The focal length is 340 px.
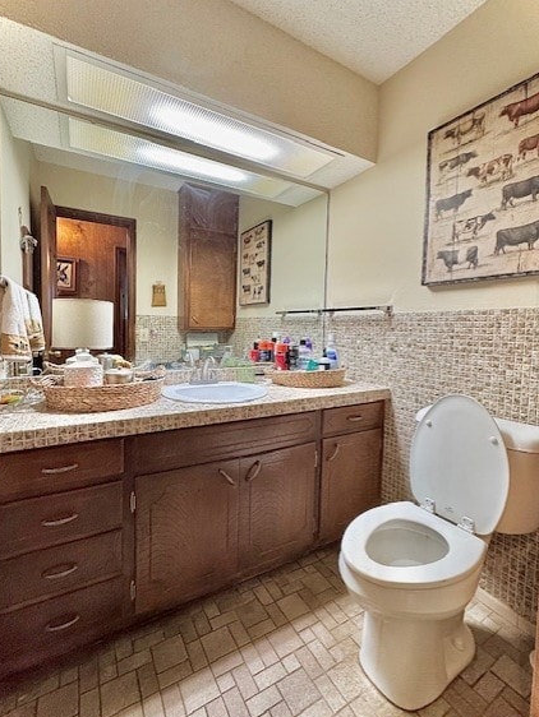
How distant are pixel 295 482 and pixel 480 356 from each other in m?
0.98

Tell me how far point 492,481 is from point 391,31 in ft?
6.40

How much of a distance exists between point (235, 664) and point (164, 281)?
165cm

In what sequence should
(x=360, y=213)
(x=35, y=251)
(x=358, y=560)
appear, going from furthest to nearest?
(x=360, y=213) → (x=35, y=251) → (x=358, y=560)

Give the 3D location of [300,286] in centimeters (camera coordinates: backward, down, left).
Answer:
(-228, -48, -21)

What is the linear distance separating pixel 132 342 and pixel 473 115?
1867 millimetres

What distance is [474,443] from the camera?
1245 mm

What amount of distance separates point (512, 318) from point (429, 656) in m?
1.21

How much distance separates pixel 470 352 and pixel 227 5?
178cm

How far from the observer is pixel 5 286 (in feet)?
3.70

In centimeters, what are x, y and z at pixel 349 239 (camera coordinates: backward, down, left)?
(-207, -73, -49)

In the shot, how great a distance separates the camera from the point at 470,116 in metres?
1.43

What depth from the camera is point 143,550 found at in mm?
1245

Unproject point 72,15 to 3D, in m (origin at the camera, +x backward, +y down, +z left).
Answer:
(-1.11, -1.14, 0.65)

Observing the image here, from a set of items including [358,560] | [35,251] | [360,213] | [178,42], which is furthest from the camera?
[360,213]

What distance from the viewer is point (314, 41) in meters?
1.56

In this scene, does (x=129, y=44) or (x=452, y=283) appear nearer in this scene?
(x=129, y=44)

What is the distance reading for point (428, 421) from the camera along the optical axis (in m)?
1.40

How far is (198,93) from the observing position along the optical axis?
1.35 m

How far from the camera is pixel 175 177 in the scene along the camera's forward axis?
183 cm

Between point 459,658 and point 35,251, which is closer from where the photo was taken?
point 459,658

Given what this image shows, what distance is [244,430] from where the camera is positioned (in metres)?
1.41

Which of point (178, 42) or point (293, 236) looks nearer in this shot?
point (178, 42)
